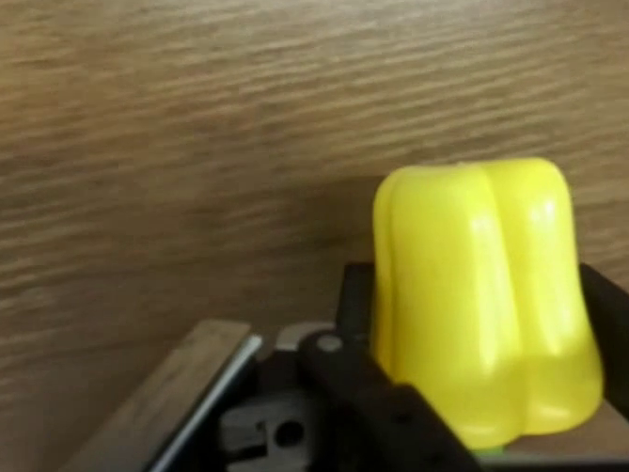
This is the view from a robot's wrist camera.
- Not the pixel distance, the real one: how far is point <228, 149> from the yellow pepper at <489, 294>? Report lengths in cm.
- 7.7 cm
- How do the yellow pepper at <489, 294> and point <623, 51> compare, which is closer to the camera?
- the yellow pepper at <489, 294>
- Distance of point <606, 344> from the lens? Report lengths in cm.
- 14.2 cm
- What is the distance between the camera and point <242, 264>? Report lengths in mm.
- 186 mm
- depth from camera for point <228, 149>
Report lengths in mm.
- 177 mm
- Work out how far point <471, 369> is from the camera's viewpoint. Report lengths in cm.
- 13.6 cm
